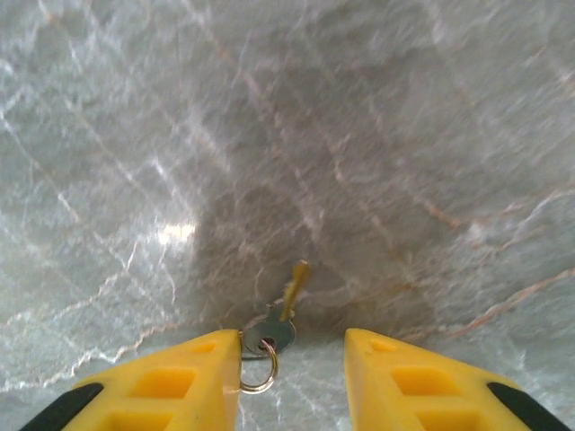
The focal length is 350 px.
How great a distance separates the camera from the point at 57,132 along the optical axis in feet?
0.25

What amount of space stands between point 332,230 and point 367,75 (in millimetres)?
33

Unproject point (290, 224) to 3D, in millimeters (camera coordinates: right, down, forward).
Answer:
(0, 3, 80)

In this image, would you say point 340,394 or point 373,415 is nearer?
point 373,415

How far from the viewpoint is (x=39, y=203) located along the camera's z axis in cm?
8.5

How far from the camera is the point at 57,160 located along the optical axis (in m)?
0.08

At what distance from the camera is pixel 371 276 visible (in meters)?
0.08

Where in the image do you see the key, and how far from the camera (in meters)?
(280,314), 0.090 meters

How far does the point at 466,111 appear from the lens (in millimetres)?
66

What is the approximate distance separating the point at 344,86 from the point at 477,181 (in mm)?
33

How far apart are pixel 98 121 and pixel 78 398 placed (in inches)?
2.13

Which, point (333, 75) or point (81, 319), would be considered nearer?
point (333, 75)

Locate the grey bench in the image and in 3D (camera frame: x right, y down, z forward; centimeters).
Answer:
(404, 134), at (2.2, -1.6, 6.9)

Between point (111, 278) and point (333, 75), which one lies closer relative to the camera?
point (333, 75)

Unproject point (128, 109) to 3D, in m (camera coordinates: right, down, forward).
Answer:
(-0.034, -0.022, 0.073)

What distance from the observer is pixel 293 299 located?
8.8cm

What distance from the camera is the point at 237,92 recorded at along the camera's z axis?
6.9cm

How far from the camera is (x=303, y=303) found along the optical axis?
3.48 inches

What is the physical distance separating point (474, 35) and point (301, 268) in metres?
0.06
